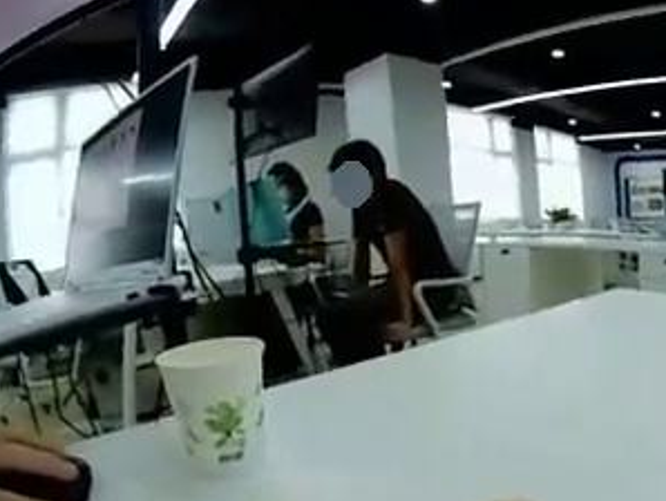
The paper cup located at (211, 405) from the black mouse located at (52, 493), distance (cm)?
12
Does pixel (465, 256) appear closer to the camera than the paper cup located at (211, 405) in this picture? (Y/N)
N
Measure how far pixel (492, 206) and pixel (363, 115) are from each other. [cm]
218
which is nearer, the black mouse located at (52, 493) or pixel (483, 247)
black mouse located at (52, 493)
